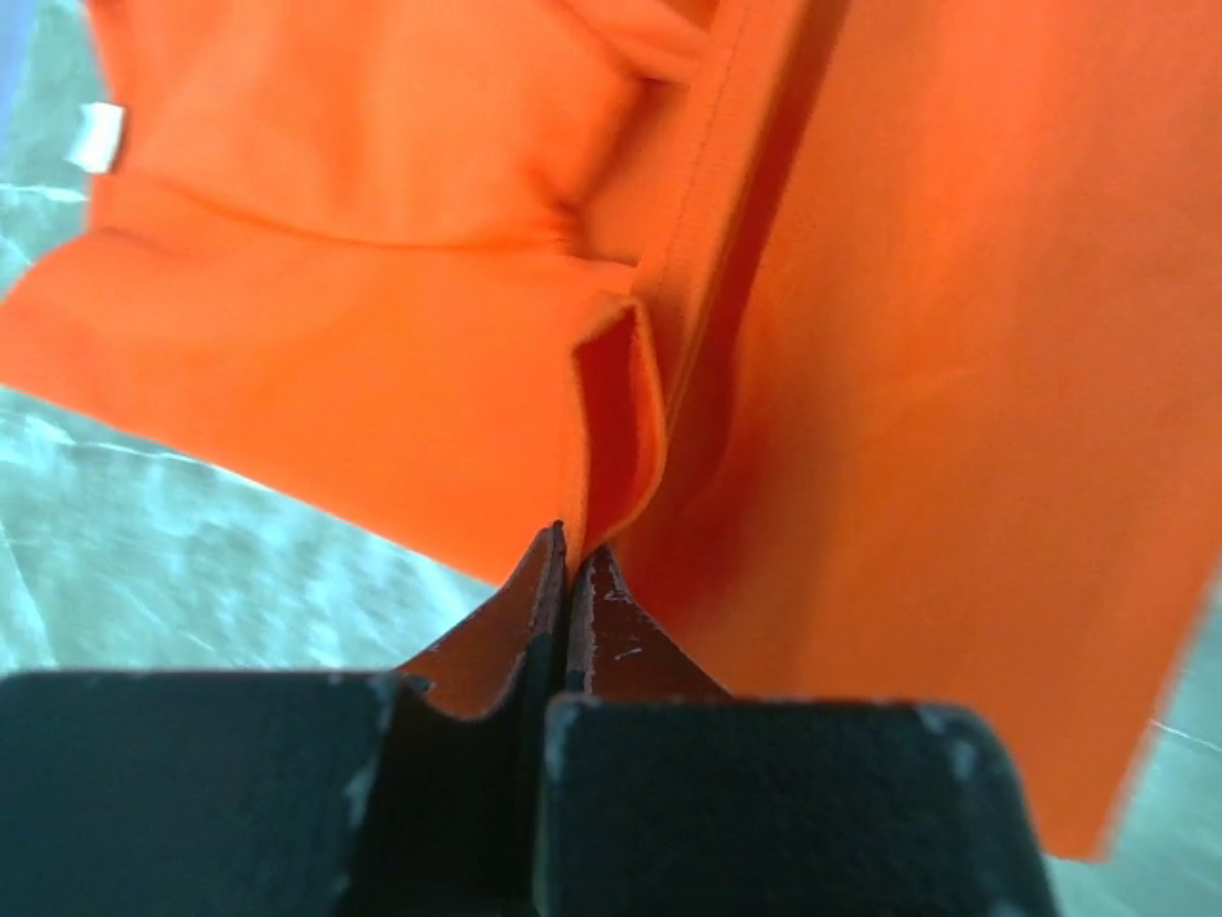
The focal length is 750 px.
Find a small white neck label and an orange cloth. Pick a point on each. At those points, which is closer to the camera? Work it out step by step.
Small white neck label: pixel (96, 132), depth ≈ 29.4 cm
Orange cloth: pixel (382, 268), depth ≈ 23.2 cm
Depths: 23.2 < 29.4
Closer to the camera: orange cloth
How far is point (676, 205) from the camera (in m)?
0.144
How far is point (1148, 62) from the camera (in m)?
0.148
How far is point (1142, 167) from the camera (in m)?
0.151
